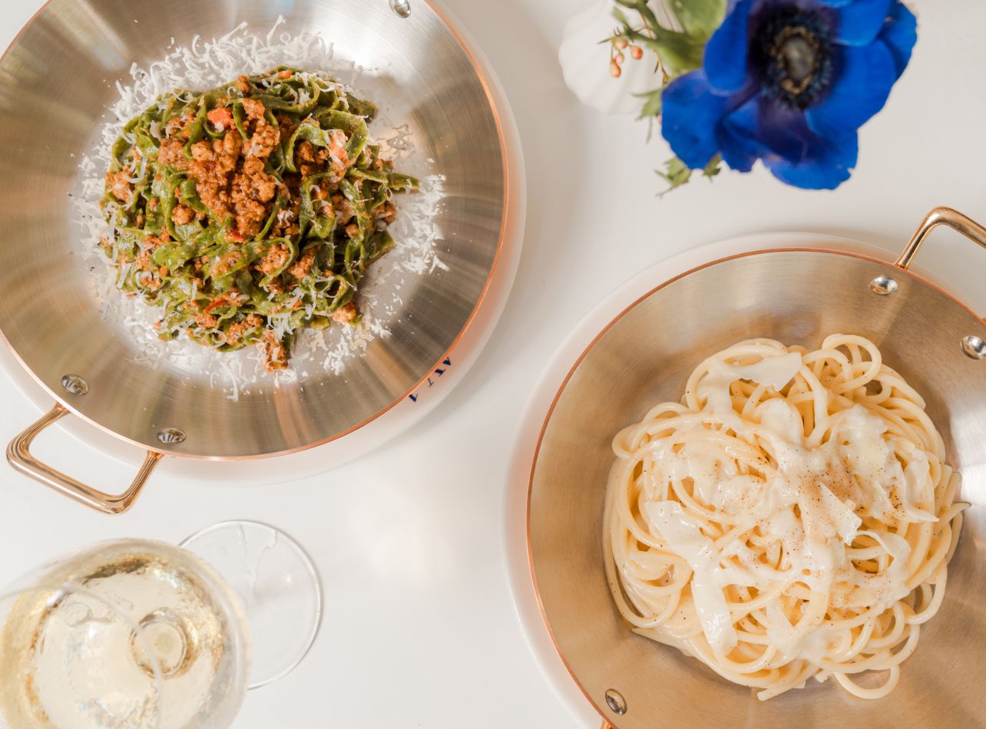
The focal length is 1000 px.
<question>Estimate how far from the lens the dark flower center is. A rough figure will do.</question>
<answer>About 304 mm</answer>
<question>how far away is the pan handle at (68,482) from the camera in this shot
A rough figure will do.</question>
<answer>About 462 mm</answer>
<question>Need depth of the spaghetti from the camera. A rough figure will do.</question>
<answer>About 454 mm</answer>
